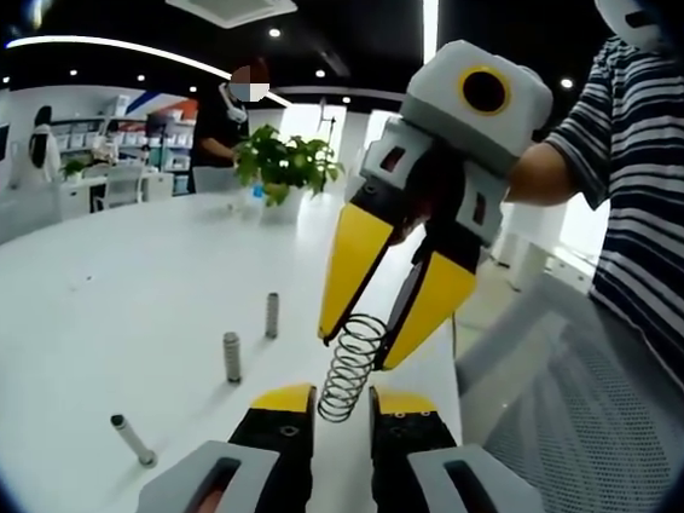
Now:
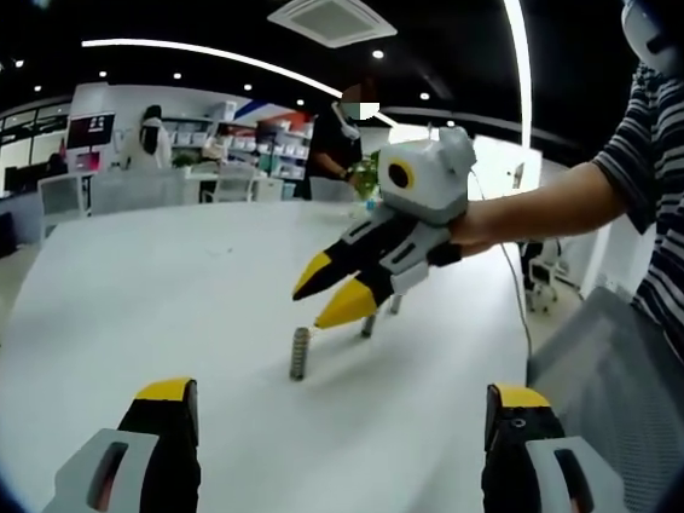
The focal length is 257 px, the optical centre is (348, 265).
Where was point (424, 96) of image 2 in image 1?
[320, 73]
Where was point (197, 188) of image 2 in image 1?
[87, 195]
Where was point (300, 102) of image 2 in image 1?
[192, 88]
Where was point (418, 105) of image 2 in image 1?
[313, 83]
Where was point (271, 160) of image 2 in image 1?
[161, 153]
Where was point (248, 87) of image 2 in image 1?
[141, 78]
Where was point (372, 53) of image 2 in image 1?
[269, 32]
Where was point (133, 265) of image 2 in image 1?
out of view
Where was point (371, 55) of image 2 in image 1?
[267, 33]
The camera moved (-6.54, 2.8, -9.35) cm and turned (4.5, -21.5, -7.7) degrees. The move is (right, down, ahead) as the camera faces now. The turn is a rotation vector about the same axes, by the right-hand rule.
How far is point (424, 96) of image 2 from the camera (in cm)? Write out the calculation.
Same point in image 1: (320, 73)
Lens distortion: too large to triangulate
Depth by eye ~ 390.5 cm
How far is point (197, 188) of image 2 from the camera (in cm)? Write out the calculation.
Same point in image 1: (87, 195)
Lens distortion: too large to triangulate
Depth by eye ~ 229.6 cm
